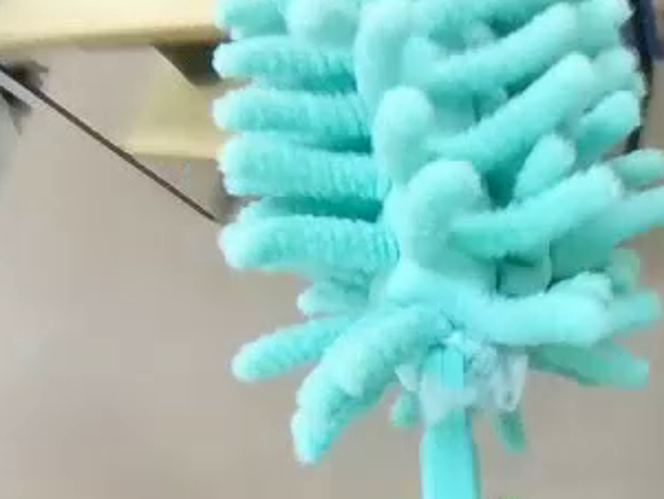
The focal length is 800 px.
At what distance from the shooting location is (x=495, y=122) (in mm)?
111

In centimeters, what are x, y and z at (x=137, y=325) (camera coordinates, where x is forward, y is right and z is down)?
(85.5, -21.2, 7.9)

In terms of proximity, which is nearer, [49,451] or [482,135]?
[482,135]

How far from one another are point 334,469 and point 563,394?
0.22 metres

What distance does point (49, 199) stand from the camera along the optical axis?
1.00 metres

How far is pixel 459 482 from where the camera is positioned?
11.8cm

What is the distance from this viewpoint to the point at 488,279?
113 mm

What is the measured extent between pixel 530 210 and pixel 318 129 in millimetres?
36

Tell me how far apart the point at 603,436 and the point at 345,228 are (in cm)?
52.5

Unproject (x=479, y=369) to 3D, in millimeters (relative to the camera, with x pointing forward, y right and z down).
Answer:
(114, 21, 17)

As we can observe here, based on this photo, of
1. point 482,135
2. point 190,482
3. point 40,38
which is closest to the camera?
point 482,135

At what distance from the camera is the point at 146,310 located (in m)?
0.86

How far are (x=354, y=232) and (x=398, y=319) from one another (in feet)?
0.05

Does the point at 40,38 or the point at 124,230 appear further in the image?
the point at 124,230

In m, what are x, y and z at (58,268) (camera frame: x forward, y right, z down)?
(0.942, -0.333, 0.018)

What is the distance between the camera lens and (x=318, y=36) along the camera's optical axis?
0.399ft

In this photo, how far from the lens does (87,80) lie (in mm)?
990

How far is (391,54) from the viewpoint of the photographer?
0.368ft

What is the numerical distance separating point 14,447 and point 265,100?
89.8 centimetres

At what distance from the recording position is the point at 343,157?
0.12 metres

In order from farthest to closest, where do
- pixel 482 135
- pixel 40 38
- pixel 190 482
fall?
pixel 190 482, pixel 40 38, pixel 482 135

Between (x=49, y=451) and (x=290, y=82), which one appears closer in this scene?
(x=290, y=82)

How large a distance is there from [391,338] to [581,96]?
0.04 meters
